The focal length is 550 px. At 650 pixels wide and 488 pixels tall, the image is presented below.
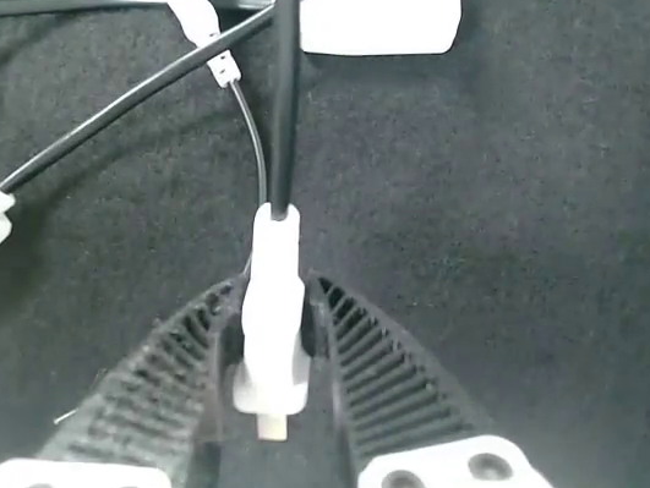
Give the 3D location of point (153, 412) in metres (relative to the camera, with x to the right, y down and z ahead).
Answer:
(-0.027, 0.027, 0.089)

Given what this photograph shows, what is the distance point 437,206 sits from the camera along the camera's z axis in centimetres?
17.0

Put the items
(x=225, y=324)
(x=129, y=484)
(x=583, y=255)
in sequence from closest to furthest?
1. (x=129, y=484)
2. (x=225, y=324)
3. (x=583, y=255)

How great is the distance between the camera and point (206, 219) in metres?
0.172

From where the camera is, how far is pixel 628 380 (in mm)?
166

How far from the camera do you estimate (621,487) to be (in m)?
0.165

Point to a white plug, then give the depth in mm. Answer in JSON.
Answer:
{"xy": [272, 344], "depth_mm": 120}

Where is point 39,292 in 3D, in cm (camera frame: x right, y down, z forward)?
(-8.8, 1.5, 17.3)

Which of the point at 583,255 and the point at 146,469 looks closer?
the point at 146,469

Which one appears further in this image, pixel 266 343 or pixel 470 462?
pixel 266 343

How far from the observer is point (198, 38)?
16.0cm

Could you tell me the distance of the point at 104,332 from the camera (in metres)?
0.172

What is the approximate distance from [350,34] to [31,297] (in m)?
0.126

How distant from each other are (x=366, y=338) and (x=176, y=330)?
36 mm

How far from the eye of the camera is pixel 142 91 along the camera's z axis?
0.170 m

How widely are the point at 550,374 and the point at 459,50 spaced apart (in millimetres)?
101

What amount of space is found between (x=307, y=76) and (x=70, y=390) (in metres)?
0.121

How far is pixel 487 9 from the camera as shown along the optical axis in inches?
6.73
